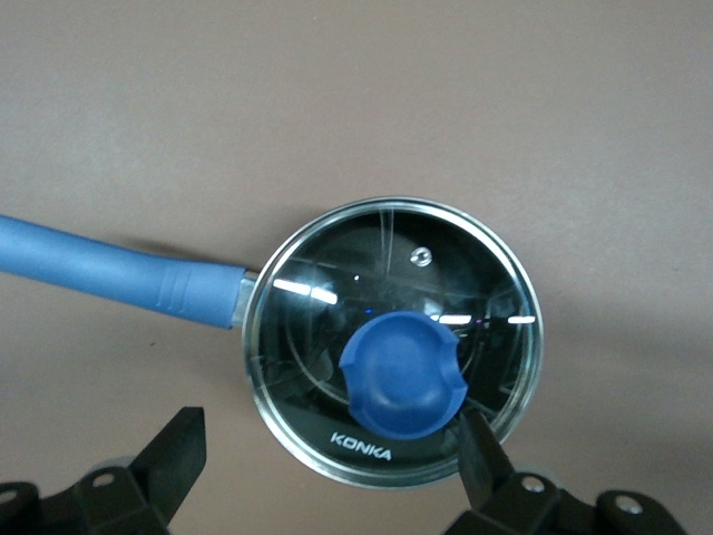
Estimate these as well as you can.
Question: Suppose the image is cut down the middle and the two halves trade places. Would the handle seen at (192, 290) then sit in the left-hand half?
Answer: No

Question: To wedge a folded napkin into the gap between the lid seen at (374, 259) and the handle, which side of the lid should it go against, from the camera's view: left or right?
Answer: Left

